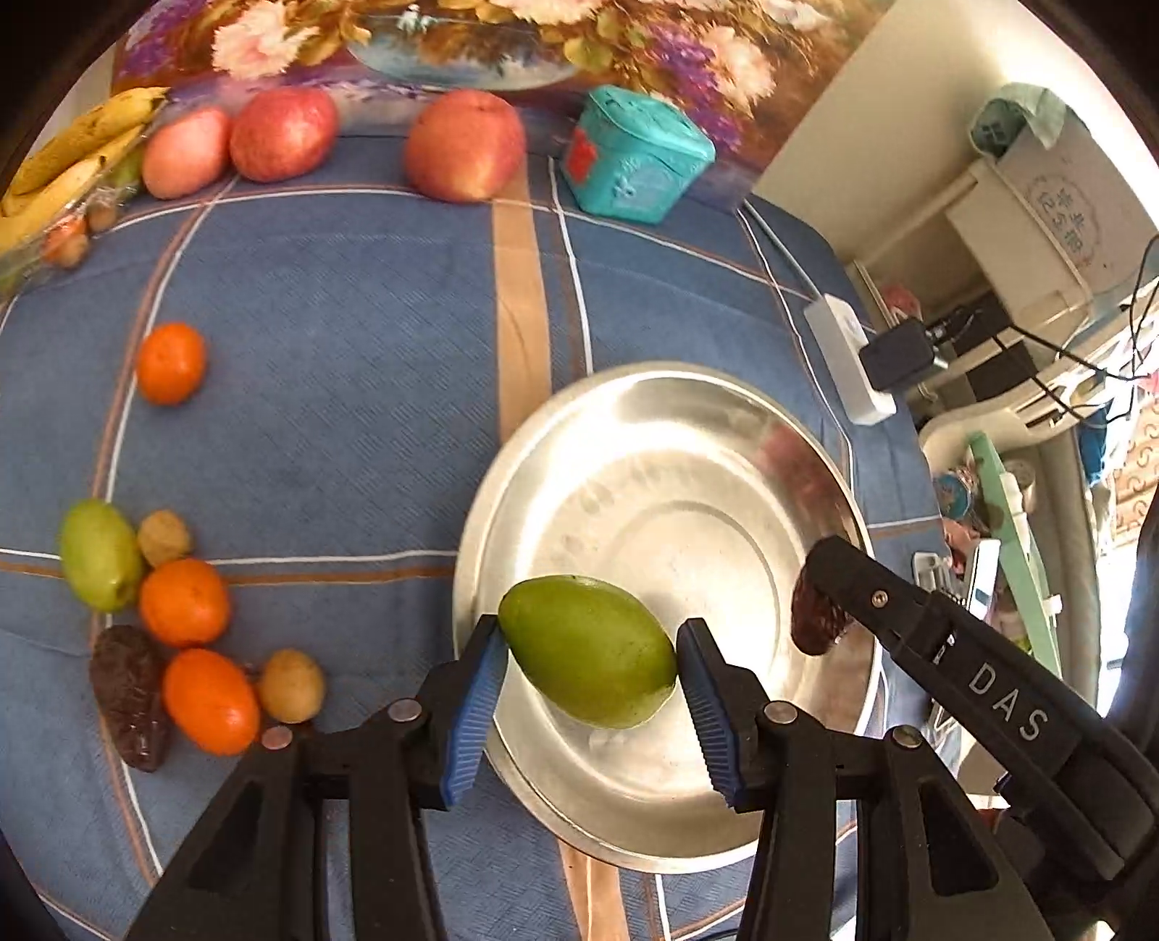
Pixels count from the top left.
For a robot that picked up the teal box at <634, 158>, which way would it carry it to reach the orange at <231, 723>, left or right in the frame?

Left.

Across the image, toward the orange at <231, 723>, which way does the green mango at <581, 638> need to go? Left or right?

Left.

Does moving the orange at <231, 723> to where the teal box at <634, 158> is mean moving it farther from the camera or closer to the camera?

Farther.

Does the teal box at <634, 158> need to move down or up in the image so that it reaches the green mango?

Down.

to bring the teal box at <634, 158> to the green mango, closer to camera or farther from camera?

Closer.

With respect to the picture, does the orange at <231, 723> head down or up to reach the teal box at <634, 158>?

Up.

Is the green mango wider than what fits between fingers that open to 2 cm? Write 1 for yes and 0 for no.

1

